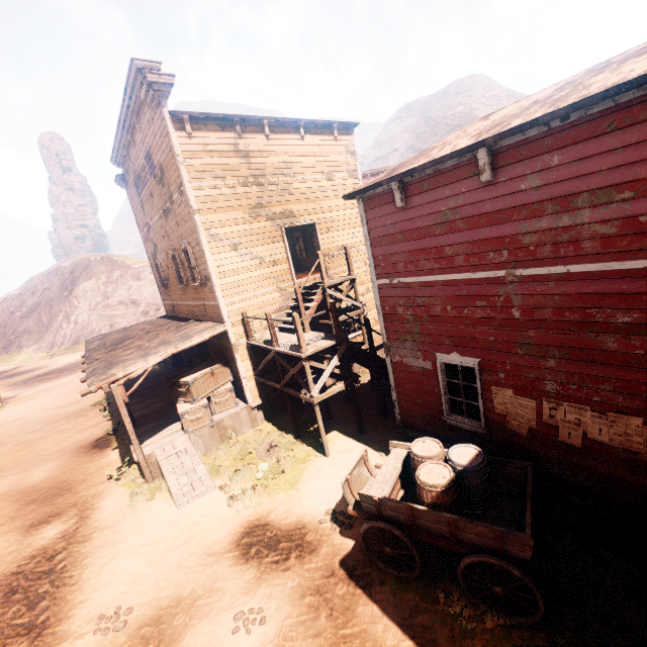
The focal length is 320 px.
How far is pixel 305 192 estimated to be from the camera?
13352 mm

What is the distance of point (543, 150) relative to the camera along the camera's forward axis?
4.61 metres

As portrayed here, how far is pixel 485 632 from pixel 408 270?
6268 millimetres

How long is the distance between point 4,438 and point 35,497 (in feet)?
31.0

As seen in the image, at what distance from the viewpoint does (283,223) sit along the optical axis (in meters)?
12.8

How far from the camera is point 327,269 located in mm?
13805

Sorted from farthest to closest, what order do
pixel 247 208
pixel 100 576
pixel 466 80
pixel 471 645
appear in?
pixel 466 80 > pixel 247 208 > pixel 100 576 > pixel 471 645

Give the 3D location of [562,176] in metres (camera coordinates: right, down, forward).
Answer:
(3.35, -2.06, 4.54)

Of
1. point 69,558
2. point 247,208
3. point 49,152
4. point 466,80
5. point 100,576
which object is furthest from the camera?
point 466,80

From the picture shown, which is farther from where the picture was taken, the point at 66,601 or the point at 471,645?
the point at 66,601

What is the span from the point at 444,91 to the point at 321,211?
86.5 metres

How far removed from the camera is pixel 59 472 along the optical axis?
12406mm

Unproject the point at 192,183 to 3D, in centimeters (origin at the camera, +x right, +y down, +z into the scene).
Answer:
(-434, -464, 1072)

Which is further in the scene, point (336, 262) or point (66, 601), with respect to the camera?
point (336, 262)

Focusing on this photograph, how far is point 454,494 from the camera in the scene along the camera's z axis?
5.36 meters

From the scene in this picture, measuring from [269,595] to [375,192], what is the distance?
27.6ft

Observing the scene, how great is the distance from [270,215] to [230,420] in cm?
786

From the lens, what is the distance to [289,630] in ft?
18.1

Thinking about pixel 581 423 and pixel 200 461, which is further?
pixel 200 461

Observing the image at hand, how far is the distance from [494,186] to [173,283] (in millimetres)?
14855

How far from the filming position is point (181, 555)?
7504 mm

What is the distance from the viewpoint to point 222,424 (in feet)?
38.6

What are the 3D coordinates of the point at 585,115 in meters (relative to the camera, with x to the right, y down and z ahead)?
(3.38, -2.67, 4.16)
